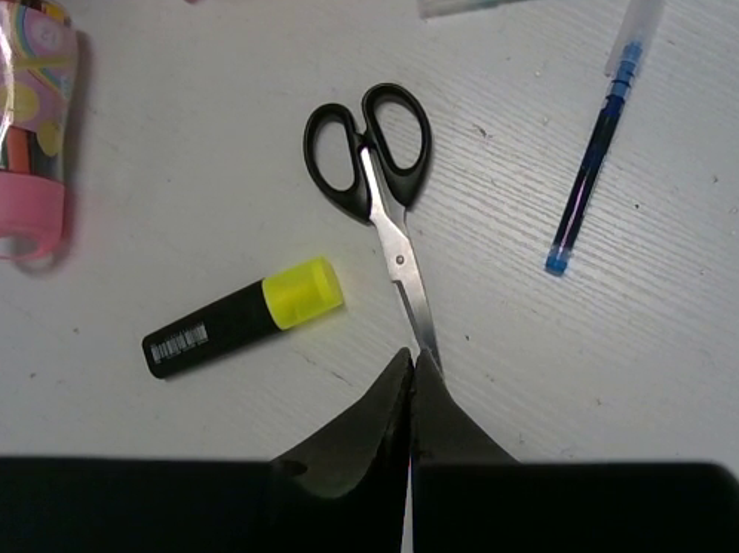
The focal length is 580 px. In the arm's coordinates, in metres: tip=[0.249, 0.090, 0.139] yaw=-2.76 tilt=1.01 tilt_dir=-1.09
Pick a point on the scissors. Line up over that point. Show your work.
Scissors: at (383, 191)
Going straight down, the gripper lands at: (468, 363)
Error right in the image ≈ -0.041 m
Error up in the image ≈ 0.083 m
Image right, in the arm's axes = (cos(yaw), sin(yaw)) = (cos(-2.76), sin(-2.76)) = (-0.928, -0.372)
Image up, in the arm's axes = (-sin(yaw), cos(yaw)) = (0.372, -0.928)
Move = error right × image right + error up × image up = -0.041 × (-0.928, -0.372) + 0.083 × (0.372, -0.928) = (0.069, -0.062) m
Goal = tip + move = (0.249, 0.090) + (0.069, -0.062) = (0.318, 0.028) m
Distance to move = √(0.069² + (-0.062)²) = 0.093 m
Lined up before moving (within 0.02 m)? 0.093 ≥ 0.02, so no
